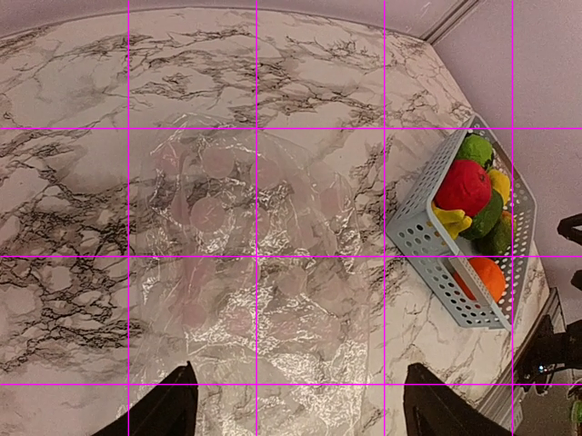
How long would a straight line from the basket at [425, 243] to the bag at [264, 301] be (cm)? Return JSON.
{"result_cm": 18.6}
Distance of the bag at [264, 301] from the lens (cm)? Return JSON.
{"result_cm": 27.7}
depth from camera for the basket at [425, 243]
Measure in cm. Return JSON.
{"result_cm": 32.3}
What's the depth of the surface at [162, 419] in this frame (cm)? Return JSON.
{"result_cm": 6.9}
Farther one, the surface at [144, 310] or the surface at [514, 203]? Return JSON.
{"result": "surface at [514, 203]"}
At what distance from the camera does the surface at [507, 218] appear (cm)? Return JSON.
{"result_cm": 41.5}
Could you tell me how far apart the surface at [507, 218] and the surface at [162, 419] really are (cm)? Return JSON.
{"result_cm": 51.6}
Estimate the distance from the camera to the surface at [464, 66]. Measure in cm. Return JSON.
{"result_cm": 63.1}
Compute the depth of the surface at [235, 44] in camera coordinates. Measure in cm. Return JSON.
{"result_cm": 36.6}
